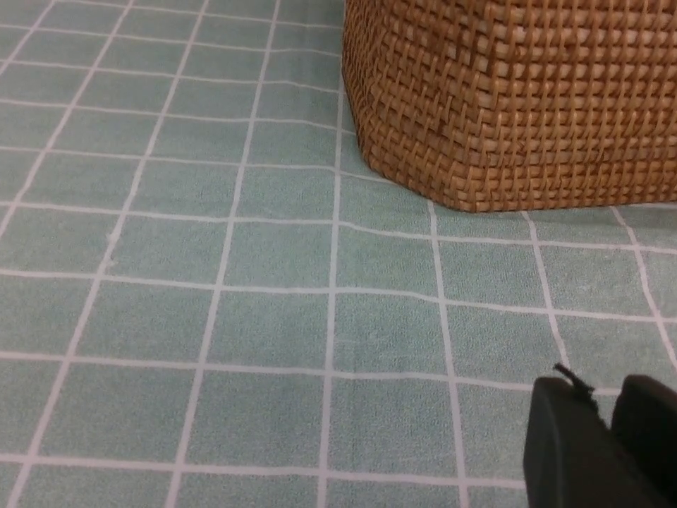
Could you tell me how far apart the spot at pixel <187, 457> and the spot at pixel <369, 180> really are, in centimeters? That's roughly 16.8cm.
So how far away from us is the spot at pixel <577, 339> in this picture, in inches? I'd estimate 10.5in.
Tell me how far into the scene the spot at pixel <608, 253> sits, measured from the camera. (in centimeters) Maybe 30.4cm.
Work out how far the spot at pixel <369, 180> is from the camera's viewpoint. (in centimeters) About 32.8cm from the camera.
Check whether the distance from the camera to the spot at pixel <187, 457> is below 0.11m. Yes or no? No
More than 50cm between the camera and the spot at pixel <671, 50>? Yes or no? No
